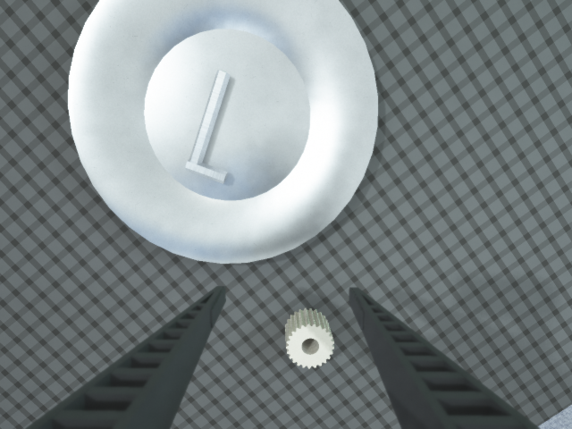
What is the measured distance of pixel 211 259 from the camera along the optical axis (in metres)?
0.201

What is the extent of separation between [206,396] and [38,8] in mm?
281

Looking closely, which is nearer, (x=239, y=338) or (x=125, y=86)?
(x=125, y=86)

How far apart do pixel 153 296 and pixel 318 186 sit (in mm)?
140

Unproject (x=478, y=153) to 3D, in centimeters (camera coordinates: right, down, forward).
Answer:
(13.0, -4.1, 20.9)

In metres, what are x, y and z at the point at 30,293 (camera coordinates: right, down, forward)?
(-0.179, 0.055, 0.216)

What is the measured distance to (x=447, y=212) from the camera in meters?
0.215

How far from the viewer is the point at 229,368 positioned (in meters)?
0.230

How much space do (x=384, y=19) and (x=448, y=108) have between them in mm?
70

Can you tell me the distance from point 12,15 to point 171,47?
0.320 feet

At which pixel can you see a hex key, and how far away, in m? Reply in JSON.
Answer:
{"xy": [206, 131], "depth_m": 0.191}

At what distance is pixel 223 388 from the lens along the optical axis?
0.233m

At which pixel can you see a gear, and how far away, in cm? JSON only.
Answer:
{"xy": [308, 329], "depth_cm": 20.2}

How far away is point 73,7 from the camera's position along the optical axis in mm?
187

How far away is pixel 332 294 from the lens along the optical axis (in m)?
0.223

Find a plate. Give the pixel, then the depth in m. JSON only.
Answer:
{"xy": [261, 131], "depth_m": 0.198}

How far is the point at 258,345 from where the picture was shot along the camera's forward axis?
22.8 centimetres

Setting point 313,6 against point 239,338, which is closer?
point 313,6

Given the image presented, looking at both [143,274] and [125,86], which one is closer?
[125,86]

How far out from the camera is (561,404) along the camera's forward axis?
24.3 centimetres
